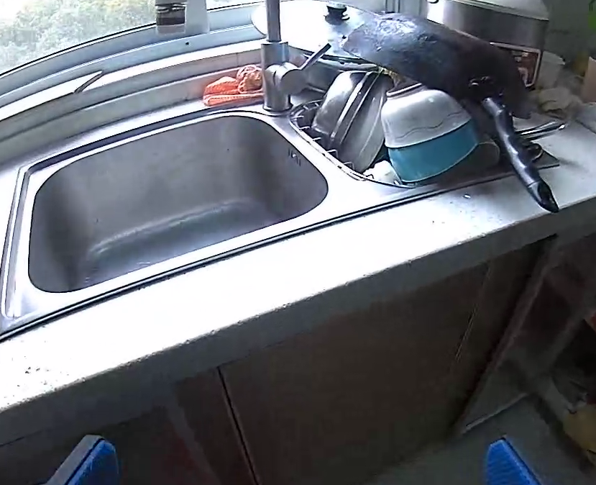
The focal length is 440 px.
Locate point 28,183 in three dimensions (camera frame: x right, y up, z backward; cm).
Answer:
(-42.1, 10.7, -59.6)

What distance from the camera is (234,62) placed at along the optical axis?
30.54 inches

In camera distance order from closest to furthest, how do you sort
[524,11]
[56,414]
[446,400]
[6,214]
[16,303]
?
[56,414]
[16,303]
[6,214]
[524,11]
[446,400]

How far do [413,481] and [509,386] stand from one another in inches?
13.21

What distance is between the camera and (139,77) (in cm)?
71.5

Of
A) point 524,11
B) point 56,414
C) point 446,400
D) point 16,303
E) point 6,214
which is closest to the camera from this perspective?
point 56,414

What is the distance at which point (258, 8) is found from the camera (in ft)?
2.605

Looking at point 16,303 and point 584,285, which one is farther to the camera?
point 584,285

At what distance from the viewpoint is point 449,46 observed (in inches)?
19.39

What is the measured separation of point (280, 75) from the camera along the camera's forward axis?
0.628 meters

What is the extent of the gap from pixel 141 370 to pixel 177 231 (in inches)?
18.04

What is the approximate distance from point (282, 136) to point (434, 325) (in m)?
0.351

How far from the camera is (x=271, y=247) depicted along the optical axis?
17.09 inches

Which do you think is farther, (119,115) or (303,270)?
(119,115)

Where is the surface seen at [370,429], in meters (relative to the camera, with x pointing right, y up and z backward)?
(0.127, -0.323, -0.708)

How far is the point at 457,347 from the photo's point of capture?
655 mm

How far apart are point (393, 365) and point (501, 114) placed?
1.180ft

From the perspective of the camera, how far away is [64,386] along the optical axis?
0.314 m

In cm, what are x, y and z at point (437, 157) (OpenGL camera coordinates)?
(16.3, 10.4, -49.7)

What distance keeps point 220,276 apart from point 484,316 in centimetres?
43.4

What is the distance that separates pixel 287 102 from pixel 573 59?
0.918 meters

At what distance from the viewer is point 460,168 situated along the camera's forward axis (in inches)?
21.13

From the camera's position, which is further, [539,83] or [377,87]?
[539,83]
